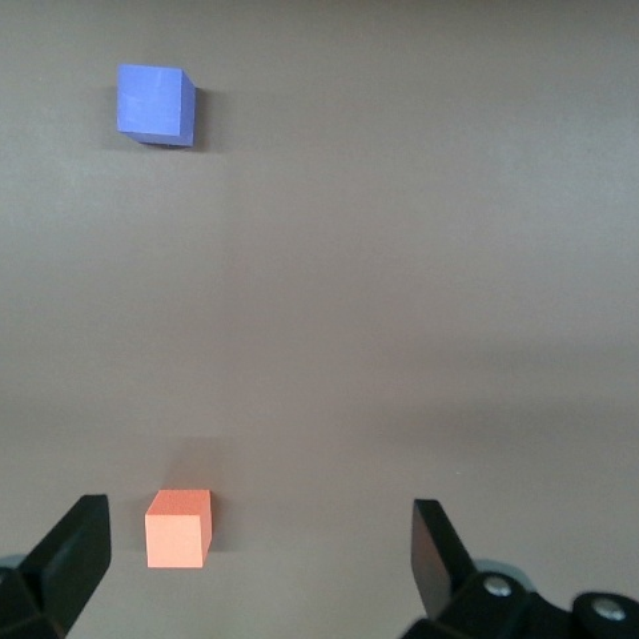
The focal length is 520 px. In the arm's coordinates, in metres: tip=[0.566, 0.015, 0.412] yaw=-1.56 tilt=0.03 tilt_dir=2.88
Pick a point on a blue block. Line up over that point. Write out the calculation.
Blue block: pixel (156, 96)
Spot straight below the gripper: (289, 321)
Gap right in the picture ≈ -0.121 m
Gap up in the picture ≈ 0.223 m
Picture right, in the arm's axes = (cos(yaw), sin(yaw)) = (cos(-1.56), sin(-1.56)) = (0.011, -1.000)
Picture up, in the arm's axes = (-sin(yaw), cos(yaw)) = (1.000, 0.011)
Move = gap right * picture right + gap up * picture up = -0.121 * (0.011, -1.000) + 0.223 * (1.000, 0.011) = (0.222, 0.123) m
New position = tip + move = (0.566, 0.015) + (0.222, 0.123) = (0.788, 0.138) m
Distance to move = sqrt(0.222^2 + 0.123^2) = 0.254 m
Already lined up (within 0.02 m)? 0.254 >= 0.02, so no
